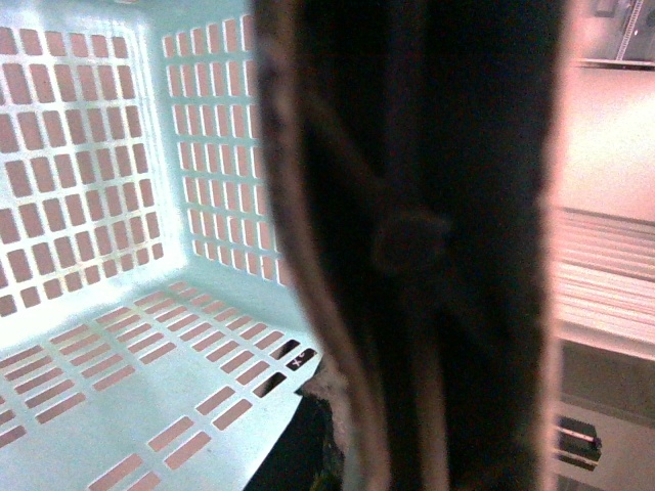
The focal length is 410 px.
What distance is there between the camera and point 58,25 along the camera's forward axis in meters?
0.240

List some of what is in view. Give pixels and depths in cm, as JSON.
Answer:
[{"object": "basket", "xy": [154, 298], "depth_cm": 31.3}]

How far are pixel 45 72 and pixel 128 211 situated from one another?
10.0 cm

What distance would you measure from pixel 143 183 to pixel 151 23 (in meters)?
0.109

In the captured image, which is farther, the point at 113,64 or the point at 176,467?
the point at 113,64

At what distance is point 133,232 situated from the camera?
309 millimetres

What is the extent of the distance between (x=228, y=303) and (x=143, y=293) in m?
0.069

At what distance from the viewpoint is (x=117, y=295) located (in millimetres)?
306

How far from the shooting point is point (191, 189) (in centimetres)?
31.6

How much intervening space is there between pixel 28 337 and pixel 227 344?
0.426 ft

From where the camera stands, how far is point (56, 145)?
256mm

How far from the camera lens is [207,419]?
218 mm

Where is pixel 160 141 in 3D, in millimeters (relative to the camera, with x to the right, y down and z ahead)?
(-125, -82, 305)

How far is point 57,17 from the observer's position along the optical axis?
0.782ft

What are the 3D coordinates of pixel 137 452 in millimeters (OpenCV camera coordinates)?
(-94, 100, 201)

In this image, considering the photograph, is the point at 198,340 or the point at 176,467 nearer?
the point at 176,467

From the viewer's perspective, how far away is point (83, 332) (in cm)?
27.6
